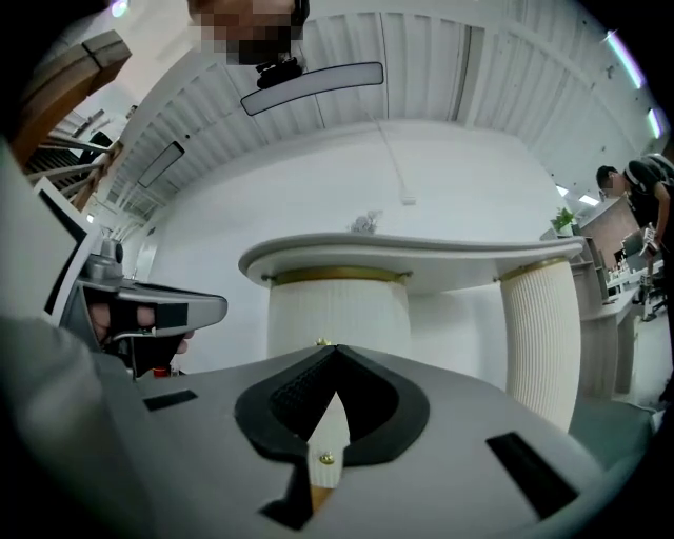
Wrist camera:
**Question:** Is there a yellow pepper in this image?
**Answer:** no

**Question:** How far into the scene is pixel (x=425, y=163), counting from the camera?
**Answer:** 100.7 cm

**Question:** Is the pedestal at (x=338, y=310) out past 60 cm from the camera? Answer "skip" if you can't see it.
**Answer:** no

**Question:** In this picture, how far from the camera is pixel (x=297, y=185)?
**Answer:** 117.9 cm

